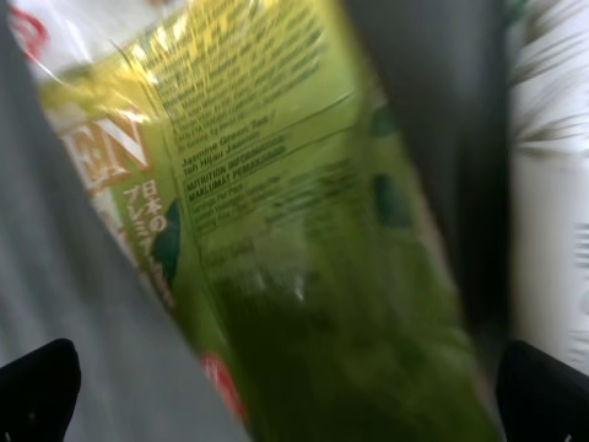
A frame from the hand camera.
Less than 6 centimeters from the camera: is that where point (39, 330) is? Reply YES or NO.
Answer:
NO.
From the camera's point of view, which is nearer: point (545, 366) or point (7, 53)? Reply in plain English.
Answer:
From the camera's viewpoint, the closer of point (545, 366) and point (7, 53) is point (545, 366).
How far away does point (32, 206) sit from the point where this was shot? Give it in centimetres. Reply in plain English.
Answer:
The range from the camera to point (32, 206) is 11.2 centimeters.
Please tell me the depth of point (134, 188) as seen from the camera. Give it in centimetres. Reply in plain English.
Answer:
Point (134, 188) has a depth from the camera of 7.1 centimeters.
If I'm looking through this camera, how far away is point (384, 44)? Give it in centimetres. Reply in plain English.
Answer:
The distance from the camera to point (384, 44) is 10.4 centimeters.
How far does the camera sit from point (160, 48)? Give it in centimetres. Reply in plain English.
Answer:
The estimated depth of point (160, 48) from the camera is 6.6 centimeters.
